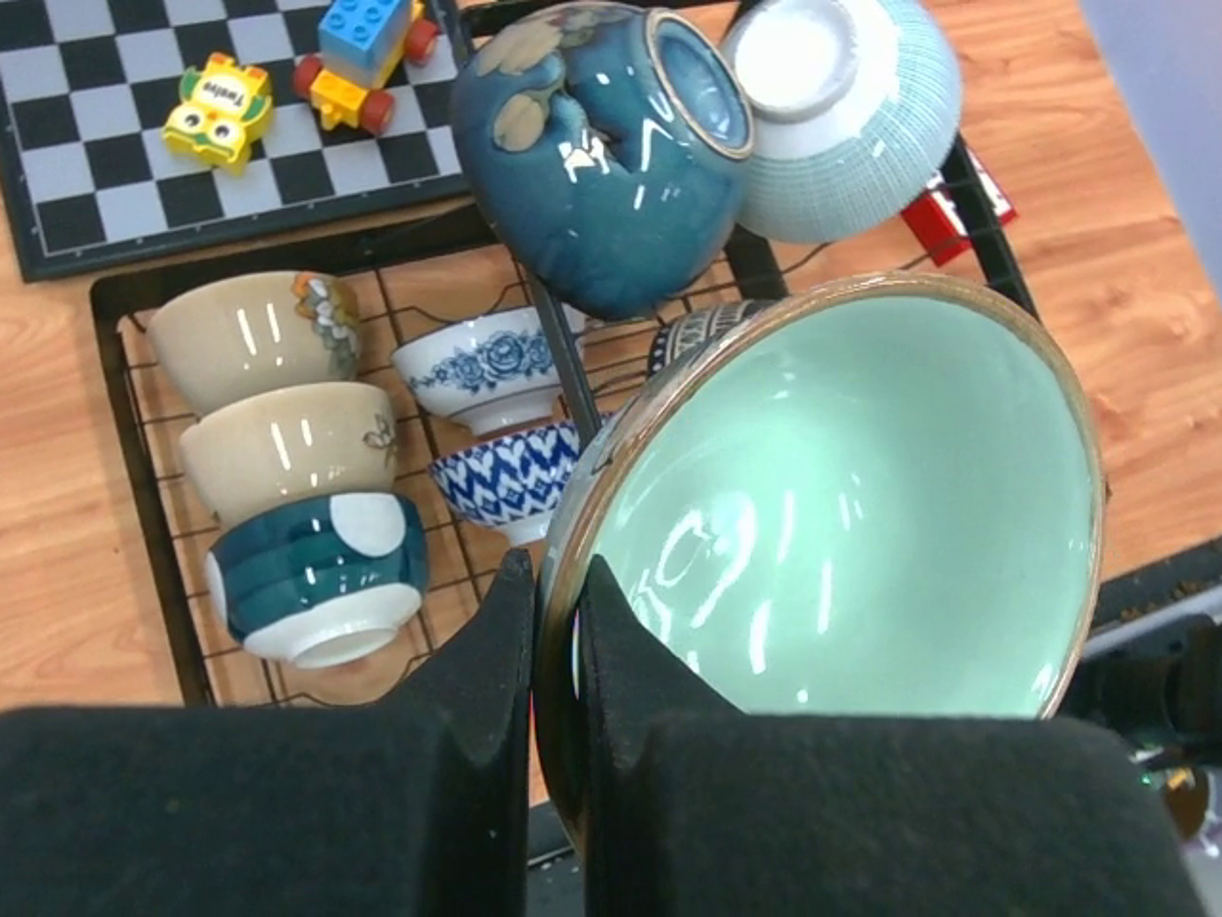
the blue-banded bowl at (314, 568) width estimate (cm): 10.4
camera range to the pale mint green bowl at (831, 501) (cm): 17.0
